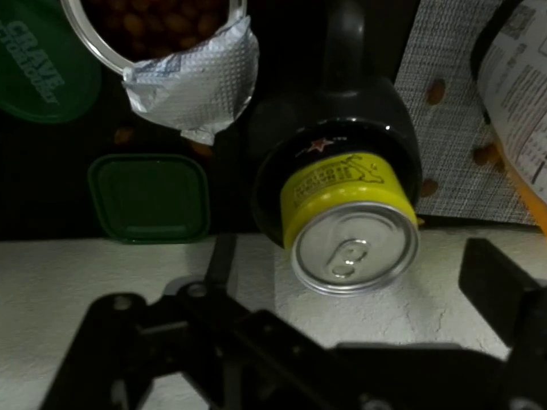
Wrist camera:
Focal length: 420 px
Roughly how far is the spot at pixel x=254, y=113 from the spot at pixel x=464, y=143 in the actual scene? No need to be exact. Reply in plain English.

The distance of the spot at pixel x=254, y=113 from the spot at pixel x=464, y=143 is about 183 mm.

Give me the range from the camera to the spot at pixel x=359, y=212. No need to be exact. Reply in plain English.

Looking through the camera, the spot at pixel x=359, y=212 is about 162 mm away.

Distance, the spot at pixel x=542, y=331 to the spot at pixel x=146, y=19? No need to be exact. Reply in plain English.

Measured in 3D, the distance from the spot at pixel x=542, y=331 to the spot at pixel x=146, y=19 is 218 mm.

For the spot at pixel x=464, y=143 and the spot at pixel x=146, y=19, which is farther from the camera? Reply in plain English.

Of the pair the spot at pixel x=464, y=143 and the spot at pixel x=146, y=19, the one farther out is the spot at pixel x=464, y=143.

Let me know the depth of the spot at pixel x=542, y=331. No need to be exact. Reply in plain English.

The estimated depth of the spot at pixel x=542, y=331 from the camera is 93 mm.

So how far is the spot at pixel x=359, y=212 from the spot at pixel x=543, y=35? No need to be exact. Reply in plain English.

Between the spot at pixel x=359, y=212 and the spot at pixel x=543, y=35, the distance is 162 mm.

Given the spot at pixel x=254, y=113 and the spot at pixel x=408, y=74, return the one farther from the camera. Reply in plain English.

Comparing the spot at pixel x=408, y=74 and the spot at pixel x=254, y=113, the more distant object is the spot at pixel x=408, y=74.

